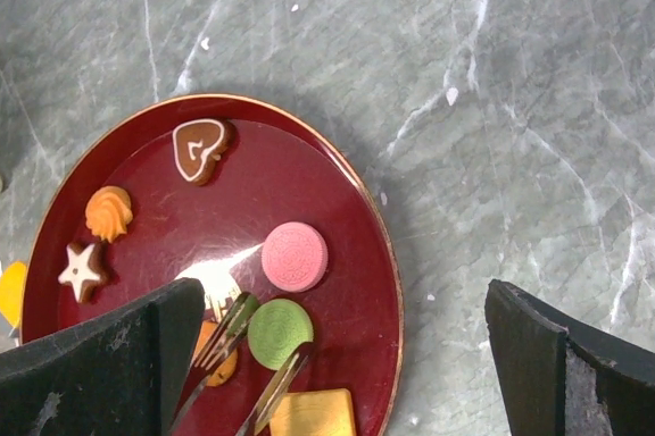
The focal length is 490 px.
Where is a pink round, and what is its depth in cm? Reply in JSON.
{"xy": [295, 245], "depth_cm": 31.7}
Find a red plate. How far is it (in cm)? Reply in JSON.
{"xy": [284, 177], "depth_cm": 33.1}
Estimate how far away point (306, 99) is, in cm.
33.6
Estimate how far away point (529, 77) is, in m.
0.287
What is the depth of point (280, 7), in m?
0.350
